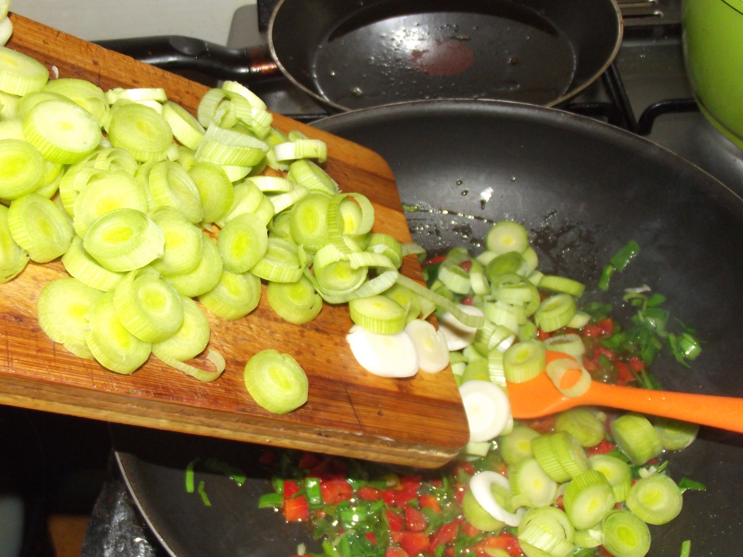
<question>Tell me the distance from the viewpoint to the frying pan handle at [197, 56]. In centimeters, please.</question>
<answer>53 centimeters.</answer>
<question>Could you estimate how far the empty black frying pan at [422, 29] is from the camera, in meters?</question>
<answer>0.59 meters.</answer>
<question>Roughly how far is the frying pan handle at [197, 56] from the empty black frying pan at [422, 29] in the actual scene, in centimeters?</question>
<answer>16 centimeters.</answer>
